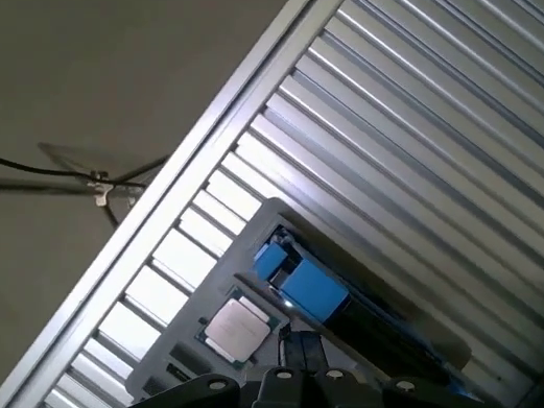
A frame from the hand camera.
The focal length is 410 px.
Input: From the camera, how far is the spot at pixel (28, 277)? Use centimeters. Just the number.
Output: 111.8
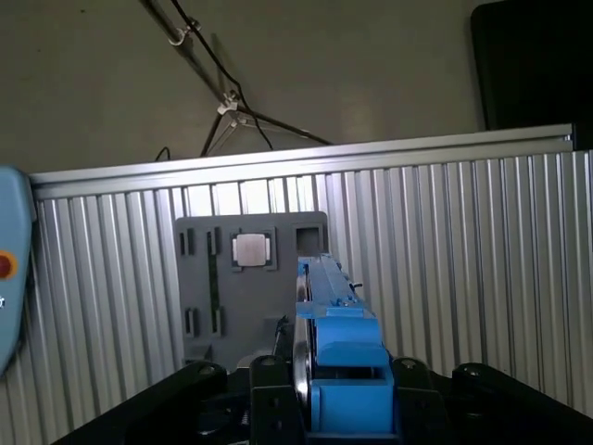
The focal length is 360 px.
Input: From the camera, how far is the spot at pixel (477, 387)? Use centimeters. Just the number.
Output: 9.8
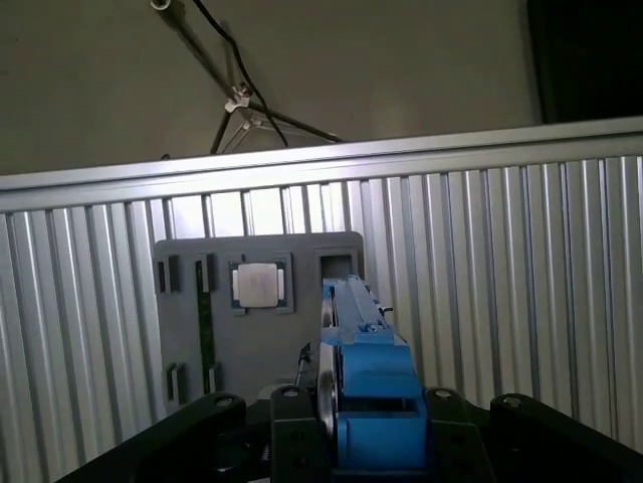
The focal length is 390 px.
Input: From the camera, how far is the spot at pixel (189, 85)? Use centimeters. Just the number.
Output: 115.8
